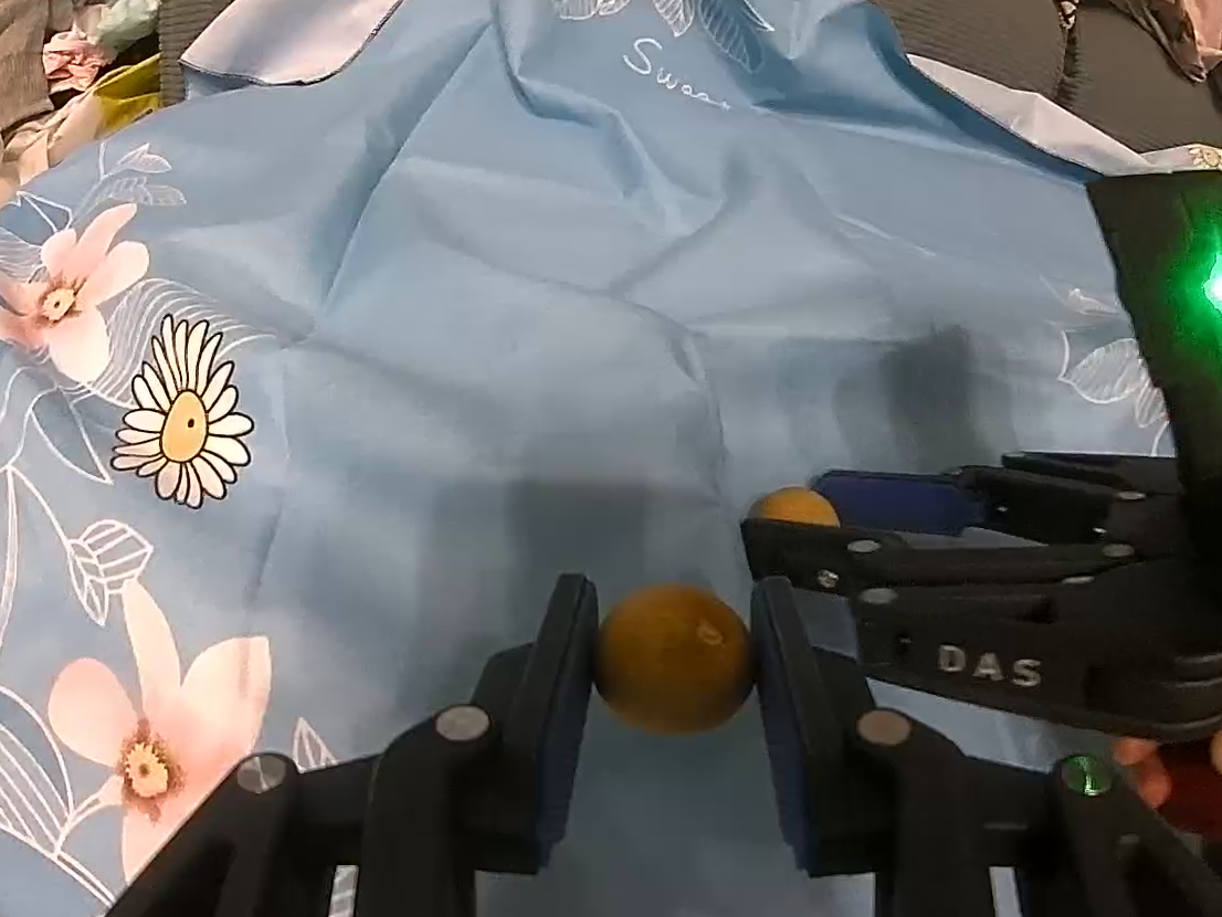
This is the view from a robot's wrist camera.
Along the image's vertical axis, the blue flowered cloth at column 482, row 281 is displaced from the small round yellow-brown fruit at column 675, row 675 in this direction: up.
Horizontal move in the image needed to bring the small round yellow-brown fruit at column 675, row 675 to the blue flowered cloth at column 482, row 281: left.
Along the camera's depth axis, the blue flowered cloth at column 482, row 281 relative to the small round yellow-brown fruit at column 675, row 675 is farther.
